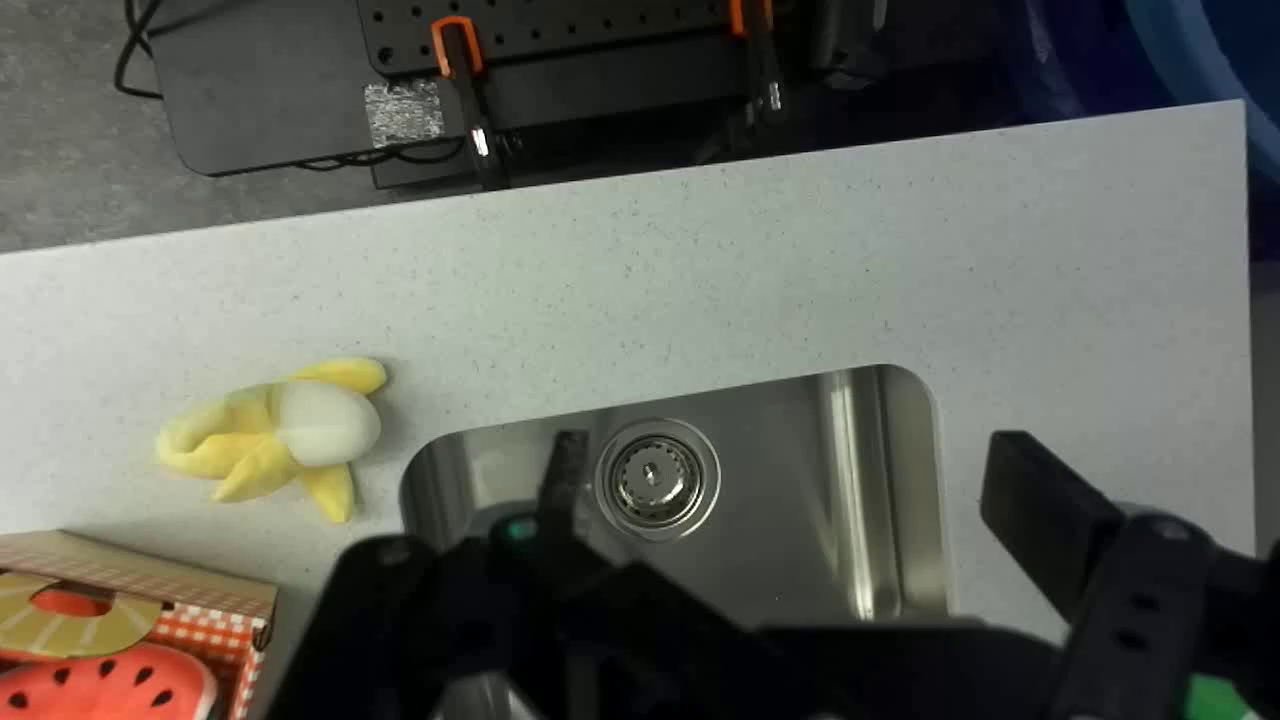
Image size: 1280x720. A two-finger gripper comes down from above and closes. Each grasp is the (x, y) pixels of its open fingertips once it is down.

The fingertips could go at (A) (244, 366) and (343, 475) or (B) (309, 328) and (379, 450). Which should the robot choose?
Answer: A

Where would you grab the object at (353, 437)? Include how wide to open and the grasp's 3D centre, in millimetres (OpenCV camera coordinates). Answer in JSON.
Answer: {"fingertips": [[230, 376], [353, 471]], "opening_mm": 90, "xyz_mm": [-211, 37, 441]}

